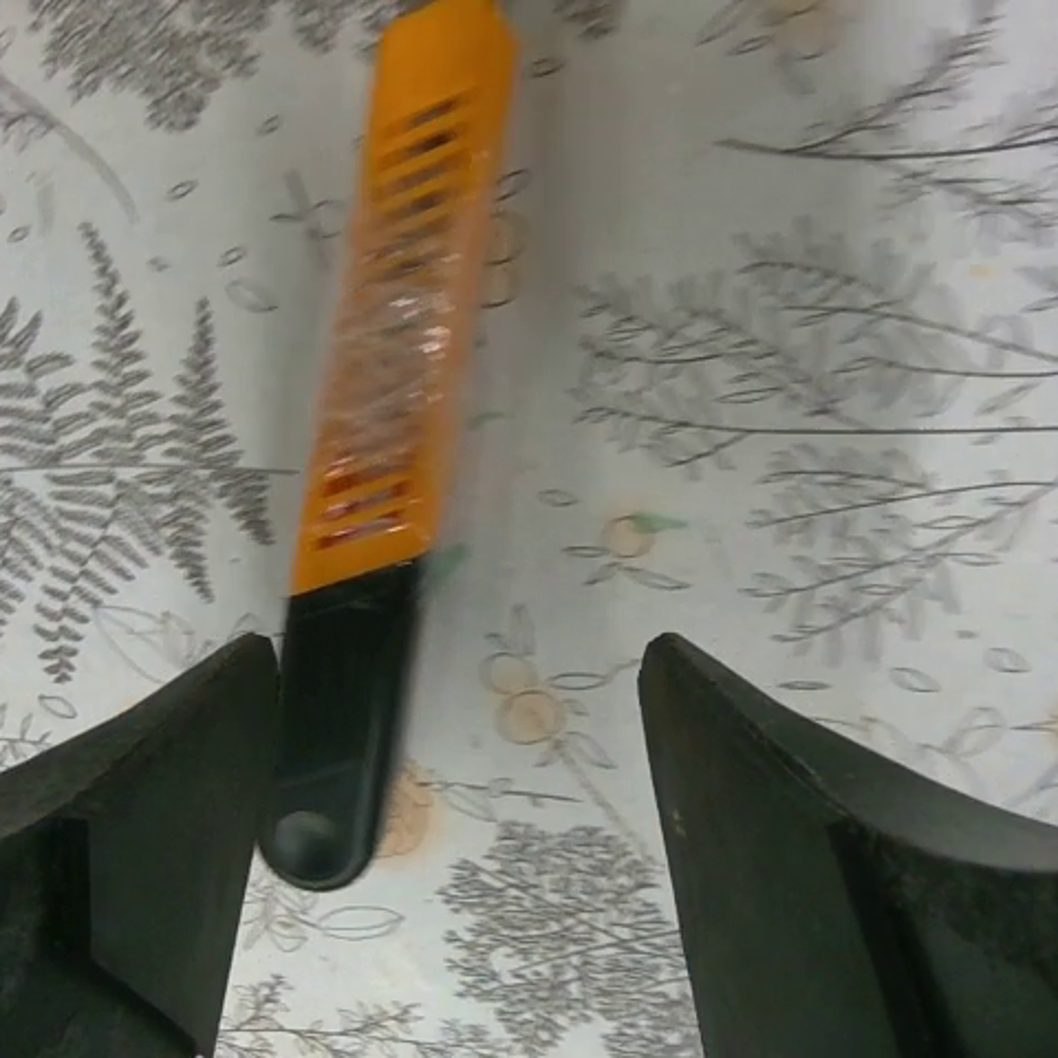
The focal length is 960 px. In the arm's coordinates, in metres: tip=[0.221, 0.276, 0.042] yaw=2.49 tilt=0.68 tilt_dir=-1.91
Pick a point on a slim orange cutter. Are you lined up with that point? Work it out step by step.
Slim orange cutter: pixel (444, 49)
Going straight down, the gripper lands at: (507, 589)
Error right in the picture: about -0.007 m
Error up in the picture: about 0.093 m
Picture right, in the arm's axes = (cos(yaw), sin(yaw)) = (cos(2.49), sin(2.49)) = (-0.795, 0.606)
Picture up, in the arm's axes = (-sin(yaw), cos(yaw)) = (-0.606, -0.795)
Move = error right * picture right + error up * picture up = -0.007 * (-0.795, 0.606) + 0.093 * (-0.606, -0.795) = (-0.051, -0.078) m
Goal = tip + move = (0.221, 0.276) + (-0.051, -0.078) = (0.170, 0.198) m
Distance to move = sqrt((-0.051)^2 + (-0.078)^2) = 0.093 m
Lined up (within 0.02 m)? 0.093 >= 0.02, so no
